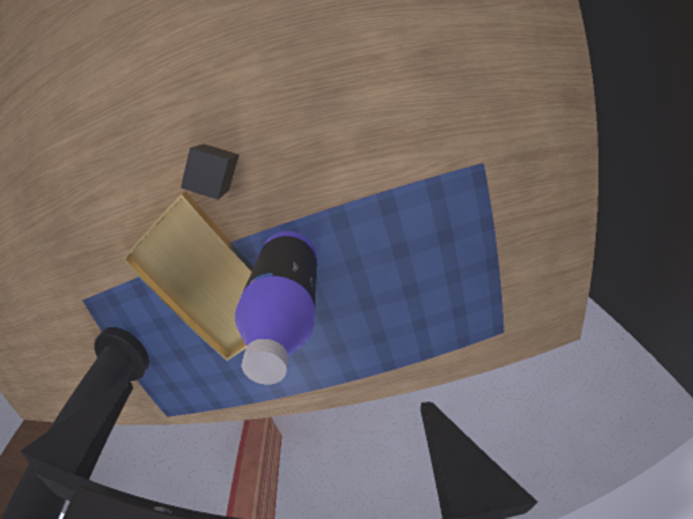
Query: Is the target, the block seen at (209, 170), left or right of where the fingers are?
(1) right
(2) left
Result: 2
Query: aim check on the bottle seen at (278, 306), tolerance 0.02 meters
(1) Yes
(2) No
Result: 2
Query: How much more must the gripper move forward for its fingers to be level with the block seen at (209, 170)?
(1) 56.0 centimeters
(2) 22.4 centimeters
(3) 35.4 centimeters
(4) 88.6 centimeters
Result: 2
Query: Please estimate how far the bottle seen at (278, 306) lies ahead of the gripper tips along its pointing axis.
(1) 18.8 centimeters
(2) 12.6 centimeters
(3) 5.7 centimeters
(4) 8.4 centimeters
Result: 2
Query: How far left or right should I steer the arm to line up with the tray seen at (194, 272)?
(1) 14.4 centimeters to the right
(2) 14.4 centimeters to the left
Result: 2
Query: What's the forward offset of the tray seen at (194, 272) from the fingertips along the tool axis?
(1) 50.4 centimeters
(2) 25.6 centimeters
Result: 2
